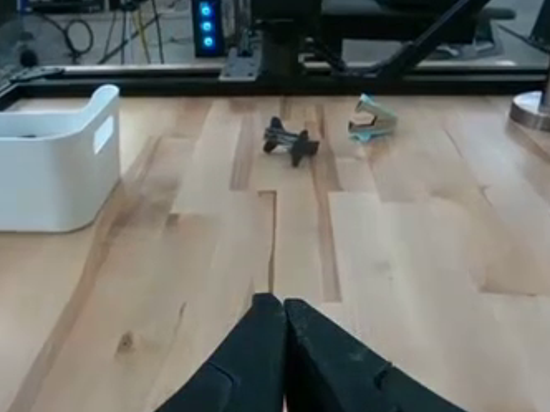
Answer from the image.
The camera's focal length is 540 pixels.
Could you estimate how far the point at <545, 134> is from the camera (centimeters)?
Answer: Looks like 61.5 cm.
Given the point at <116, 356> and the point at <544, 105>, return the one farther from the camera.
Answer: The point at <544, 105> is more distant.
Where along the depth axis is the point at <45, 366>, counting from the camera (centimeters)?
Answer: About 28.3 cm from the camera.
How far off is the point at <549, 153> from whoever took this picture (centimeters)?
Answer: Depth: 57.4 cm.
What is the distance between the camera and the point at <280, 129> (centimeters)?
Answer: Approximately 59.2 cm.
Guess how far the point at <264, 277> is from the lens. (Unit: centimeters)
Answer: Maybe 36.4 cm.
